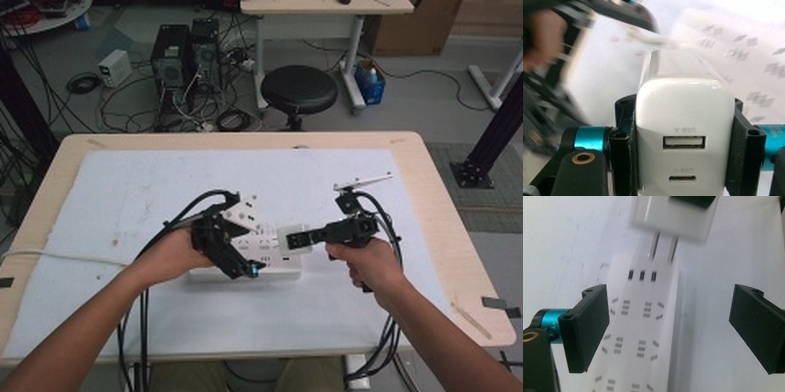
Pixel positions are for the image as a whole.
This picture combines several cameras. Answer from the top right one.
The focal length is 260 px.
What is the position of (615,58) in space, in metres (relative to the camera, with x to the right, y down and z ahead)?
(-0.064, -0.067, 0.442)

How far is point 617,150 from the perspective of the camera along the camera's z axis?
0.261 ft

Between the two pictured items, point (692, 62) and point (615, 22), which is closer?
point (692, 62)

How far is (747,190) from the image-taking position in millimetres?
86

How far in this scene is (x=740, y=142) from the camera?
0.084 meters

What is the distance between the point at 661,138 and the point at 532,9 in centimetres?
11.3

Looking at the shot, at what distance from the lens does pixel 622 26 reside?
0.457 meters

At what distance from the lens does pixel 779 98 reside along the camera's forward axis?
188mm

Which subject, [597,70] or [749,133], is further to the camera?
[597,70]

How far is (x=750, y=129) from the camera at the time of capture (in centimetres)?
8.2

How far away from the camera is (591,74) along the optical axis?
1.602 ft

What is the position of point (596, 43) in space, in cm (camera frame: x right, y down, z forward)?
(-11.2, -10.6, 51.7)

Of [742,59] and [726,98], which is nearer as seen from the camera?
[726,98]

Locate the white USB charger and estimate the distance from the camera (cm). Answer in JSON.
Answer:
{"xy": [683, 152], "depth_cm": 9.0}

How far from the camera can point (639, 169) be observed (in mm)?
93

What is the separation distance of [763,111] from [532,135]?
0.160m

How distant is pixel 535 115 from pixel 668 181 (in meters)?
0.099

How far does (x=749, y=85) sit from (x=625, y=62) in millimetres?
242
